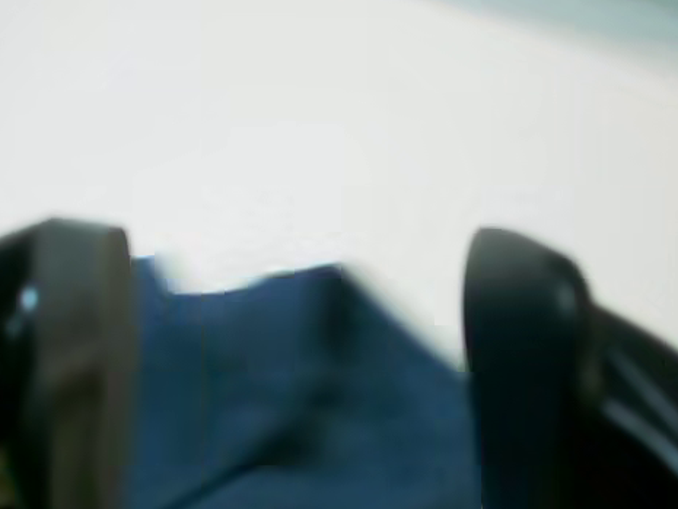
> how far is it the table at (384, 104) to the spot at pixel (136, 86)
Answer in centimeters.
Somewhere around 11.8cm.
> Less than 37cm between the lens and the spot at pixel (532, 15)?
No.
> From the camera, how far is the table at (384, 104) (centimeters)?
Close to 39.8cm.
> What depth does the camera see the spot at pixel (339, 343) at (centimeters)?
I'd say 29.5cm.
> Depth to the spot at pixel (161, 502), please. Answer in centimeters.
It's roughly 24.6cm from the lens.
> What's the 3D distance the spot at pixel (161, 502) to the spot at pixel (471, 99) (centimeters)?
25.4cm
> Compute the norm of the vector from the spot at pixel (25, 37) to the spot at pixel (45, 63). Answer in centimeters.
Just about 2.2cm.
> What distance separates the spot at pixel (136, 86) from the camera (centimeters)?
I'd say 37.9cm.
